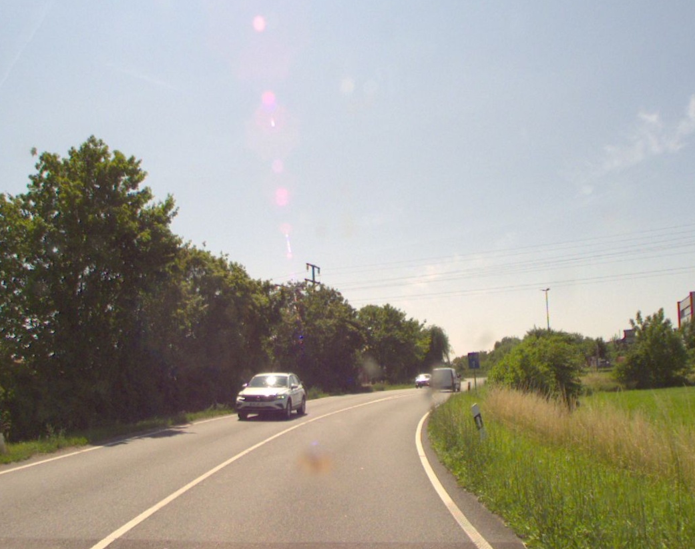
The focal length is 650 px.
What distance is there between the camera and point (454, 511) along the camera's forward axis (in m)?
7.14

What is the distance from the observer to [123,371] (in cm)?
2181

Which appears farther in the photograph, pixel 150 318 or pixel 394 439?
pixel 150 318

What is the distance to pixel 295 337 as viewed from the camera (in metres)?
44.1

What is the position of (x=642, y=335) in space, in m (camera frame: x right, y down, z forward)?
(35.85, 7.74, 82.20)

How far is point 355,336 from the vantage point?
54582 millimetres

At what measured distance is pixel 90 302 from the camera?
19.2m

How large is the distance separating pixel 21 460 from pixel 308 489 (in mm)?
6042

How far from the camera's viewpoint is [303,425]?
1971cm

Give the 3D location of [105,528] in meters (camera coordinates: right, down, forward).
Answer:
(-2.48, 2.53, 6.13)

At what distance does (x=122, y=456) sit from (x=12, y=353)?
5628 millimetres

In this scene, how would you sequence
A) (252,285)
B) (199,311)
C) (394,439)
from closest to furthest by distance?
(394,439), (199,311), (252,285)

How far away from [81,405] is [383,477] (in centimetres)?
1177

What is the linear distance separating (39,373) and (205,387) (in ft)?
36.8

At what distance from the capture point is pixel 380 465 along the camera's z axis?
434 inches

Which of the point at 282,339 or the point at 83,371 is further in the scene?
the point at 282,339

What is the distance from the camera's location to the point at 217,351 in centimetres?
3032

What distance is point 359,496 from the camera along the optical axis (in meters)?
7.98

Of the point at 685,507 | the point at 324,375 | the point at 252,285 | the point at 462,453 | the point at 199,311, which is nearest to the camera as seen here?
the point at 685,507

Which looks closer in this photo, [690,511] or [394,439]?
[690,511]

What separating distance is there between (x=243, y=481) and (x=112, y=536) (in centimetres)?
347

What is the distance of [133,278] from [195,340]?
361 inches

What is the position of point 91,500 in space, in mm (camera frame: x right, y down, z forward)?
(-3277, 2803, 7679)
